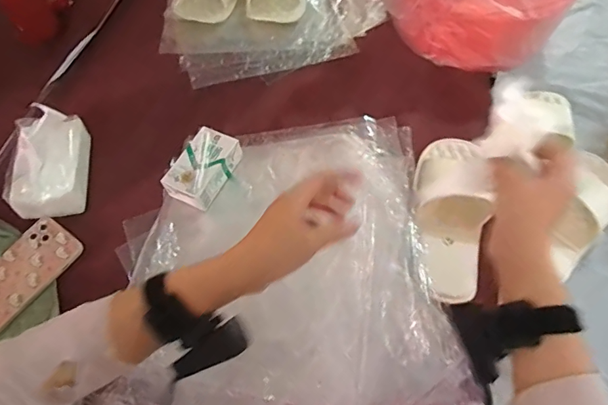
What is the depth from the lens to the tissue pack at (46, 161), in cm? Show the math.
Edges: (36, 102), (36, 218)
Physical size across the line of sight ≈ 15.9 cm
Size in the image = 218 - 102 = 116 px
Focal length ≈ 450 px
Depth = focal length · physical size / size in the image = 450 · 15.9 / 116 = 61.7 cm
